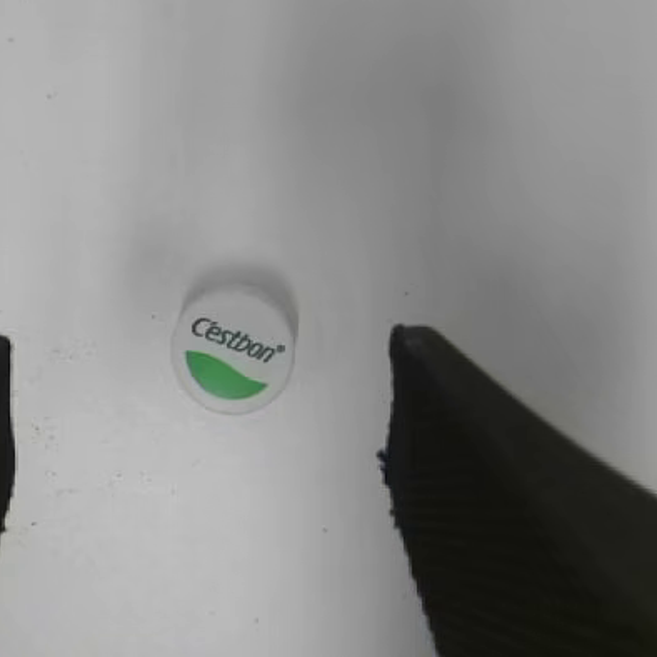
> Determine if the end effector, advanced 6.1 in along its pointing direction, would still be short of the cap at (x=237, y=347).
no
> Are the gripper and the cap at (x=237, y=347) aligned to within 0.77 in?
no
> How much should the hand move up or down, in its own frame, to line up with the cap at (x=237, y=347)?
1.3 in down
